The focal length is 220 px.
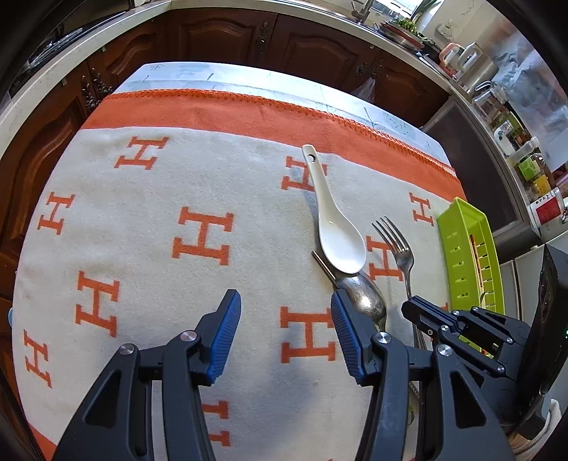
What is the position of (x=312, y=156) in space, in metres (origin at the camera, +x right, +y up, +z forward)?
(0.030, 0.084, 0.207)

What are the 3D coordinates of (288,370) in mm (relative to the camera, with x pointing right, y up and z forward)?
(4, -98, 145)

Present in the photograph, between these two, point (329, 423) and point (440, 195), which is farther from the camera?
point (440, 195)

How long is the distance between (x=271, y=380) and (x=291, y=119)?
10.96 inches

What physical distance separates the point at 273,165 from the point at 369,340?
182mm

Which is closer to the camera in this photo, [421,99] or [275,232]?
[275,232]

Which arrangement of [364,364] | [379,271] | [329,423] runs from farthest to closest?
[379,271], [329,423], [364,364]

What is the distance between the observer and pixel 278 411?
0.425 ft

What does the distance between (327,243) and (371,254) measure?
2.01 inches

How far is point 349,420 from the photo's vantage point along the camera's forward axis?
13.6cm

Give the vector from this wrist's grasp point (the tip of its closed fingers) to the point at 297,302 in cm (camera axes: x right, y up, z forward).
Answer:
(1.2, -1.4, 3.6)

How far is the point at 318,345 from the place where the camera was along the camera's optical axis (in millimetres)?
157

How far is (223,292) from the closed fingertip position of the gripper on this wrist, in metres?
0.050

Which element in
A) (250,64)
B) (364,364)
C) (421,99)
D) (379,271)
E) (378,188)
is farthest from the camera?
(421,99)

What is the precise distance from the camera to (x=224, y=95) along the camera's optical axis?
0.231m

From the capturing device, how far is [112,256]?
0.449 feet

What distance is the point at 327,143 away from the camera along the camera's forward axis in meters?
0.242

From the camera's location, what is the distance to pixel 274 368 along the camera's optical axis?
5.62 inches

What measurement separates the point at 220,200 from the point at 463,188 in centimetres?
82.1

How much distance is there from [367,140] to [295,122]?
11.0 cm

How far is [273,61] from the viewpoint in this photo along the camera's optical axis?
0.562 meters

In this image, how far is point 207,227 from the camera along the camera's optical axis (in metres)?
0.169

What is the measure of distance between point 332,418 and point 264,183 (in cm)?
22.0

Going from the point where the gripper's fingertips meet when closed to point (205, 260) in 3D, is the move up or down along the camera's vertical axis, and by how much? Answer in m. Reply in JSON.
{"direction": "up", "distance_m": 0.020}

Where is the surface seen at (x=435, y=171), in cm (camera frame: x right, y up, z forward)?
(27.6, 12.5, 31.1)

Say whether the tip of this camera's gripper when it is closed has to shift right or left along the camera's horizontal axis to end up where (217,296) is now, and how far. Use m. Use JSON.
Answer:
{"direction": "left", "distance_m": 0.048}
